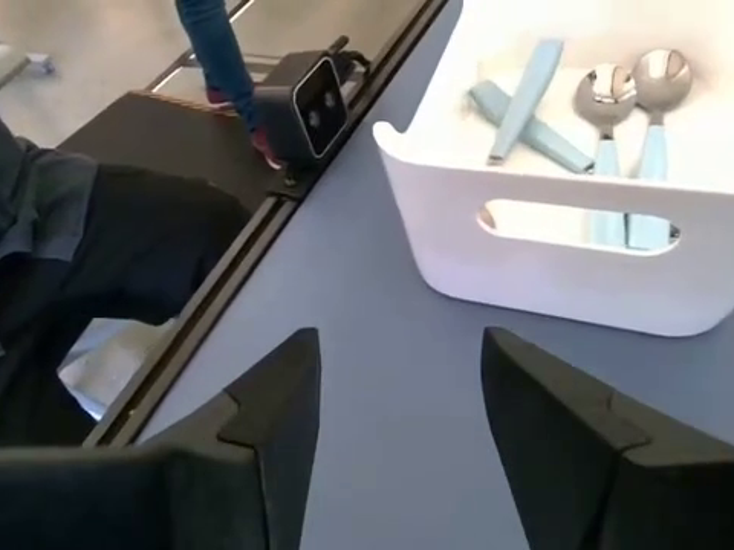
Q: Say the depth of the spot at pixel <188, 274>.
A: 26.9 inches
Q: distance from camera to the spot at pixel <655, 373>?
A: 7.4 inches
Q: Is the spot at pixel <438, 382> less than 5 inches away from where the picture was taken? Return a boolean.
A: false
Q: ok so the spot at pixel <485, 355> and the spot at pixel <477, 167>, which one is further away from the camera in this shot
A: the spot at pixel <477, 167>
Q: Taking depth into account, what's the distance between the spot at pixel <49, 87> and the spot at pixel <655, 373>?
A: 105.4 inches
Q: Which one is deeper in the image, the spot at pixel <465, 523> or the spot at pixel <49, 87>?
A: the spot at pixel <49, 87>
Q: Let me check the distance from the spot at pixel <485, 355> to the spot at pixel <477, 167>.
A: 2.5 inches
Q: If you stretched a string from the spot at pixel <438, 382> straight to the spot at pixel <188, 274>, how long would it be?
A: 21.9 inches
